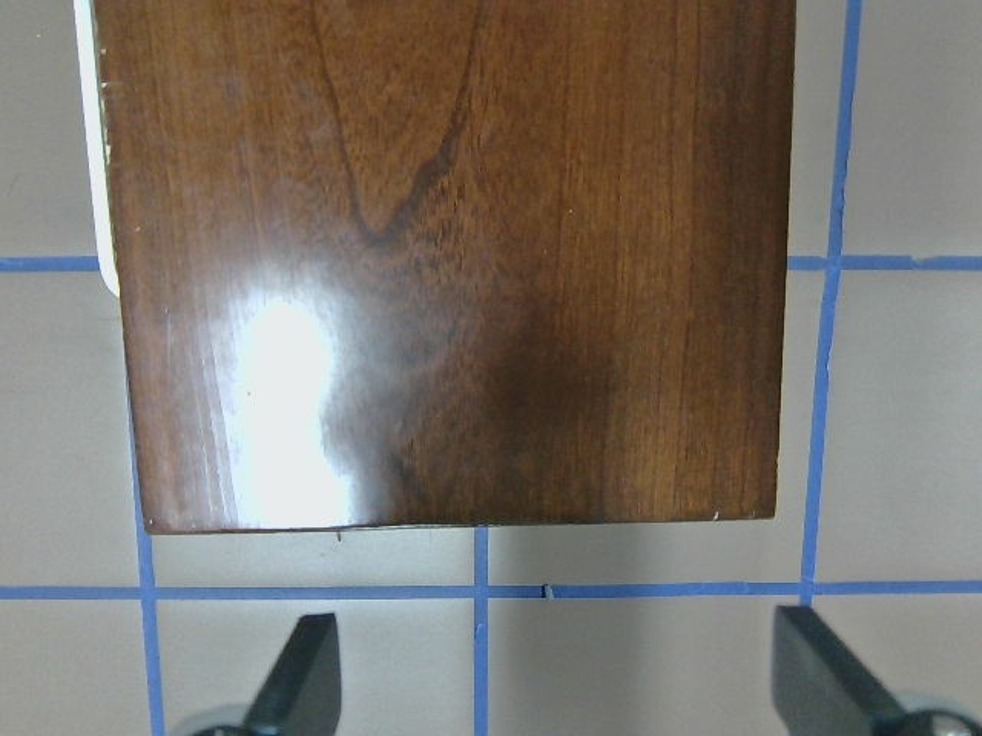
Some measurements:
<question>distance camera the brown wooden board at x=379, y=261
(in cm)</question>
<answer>Close to 27.6 centimetres.</answer>
